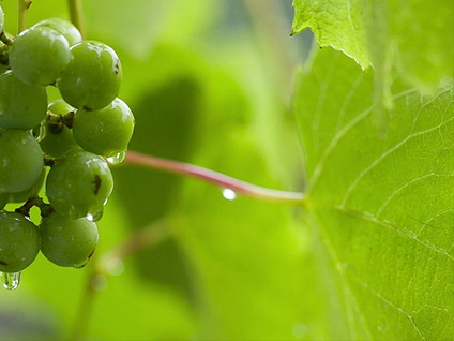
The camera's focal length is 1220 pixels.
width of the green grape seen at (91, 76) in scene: 0.6 in
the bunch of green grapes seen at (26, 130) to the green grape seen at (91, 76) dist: 0.8 in
